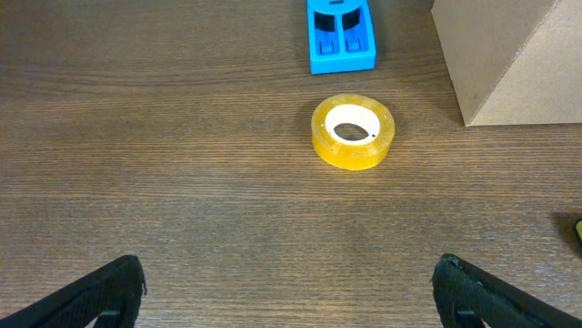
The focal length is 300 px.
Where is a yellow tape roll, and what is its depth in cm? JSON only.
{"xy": [355, 109], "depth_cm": 21.1}
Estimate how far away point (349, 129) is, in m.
0.223
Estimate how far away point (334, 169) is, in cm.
20.9
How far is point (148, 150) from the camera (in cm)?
23.4
